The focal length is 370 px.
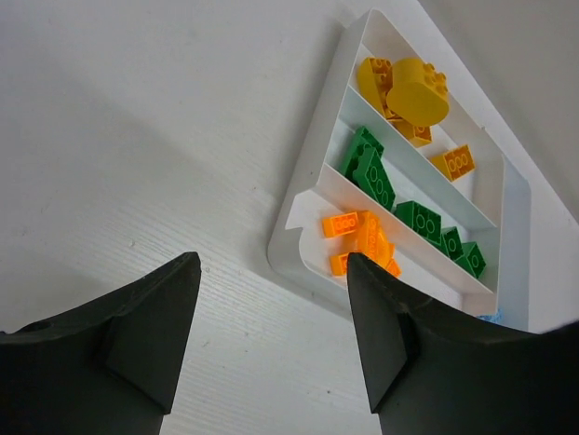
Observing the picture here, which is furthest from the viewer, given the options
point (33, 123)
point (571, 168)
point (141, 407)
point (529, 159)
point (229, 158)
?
point (571, 168)

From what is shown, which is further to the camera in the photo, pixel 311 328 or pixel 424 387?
pixel 311 328

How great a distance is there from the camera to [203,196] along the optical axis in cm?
23.7

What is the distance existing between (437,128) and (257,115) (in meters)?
0.258

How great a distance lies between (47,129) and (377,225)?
0.238 meters

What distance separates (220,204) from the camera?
0.244 meters

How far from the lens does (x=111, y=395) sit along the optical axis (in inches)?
2.98

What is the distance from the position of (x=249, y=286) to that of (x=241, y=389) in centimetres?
6.5

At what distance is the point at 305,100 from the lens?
309 millimetres

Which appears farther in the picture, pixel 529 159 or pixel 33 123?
pixel 529 159

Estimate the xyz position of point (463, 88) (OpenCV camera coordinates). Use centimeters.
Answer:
(24.3, -18.0, 50.4)

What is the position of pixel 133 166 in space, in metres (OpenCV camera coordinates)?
(-0.091, -0.030, 0.213)

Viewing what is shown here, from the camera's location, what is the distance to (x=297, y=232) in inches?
9.30

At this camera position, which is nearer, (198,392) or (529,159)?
(198,392)

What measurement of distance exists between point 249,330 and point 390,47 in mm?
305

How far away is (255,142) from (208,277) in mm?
104

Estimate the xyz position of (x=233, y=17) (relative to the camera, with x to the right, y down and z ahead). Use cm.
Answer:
(-4.3, -15.2, 27.7)

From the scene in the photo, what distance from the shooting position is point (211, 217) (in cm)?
23.8

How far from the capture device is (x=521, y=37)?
50.1 centimetres

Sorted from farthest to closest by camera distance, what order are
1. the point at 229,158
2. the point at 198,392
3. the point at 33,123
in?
1. the point at 229,158
2. the point at 198,392
3. the point at 33,123

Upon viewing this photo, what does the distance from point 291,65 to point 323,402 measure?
0.882 feet

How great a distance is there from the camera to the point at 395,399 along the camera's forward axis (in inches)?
3.38

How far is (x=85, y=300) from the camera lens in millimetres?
187
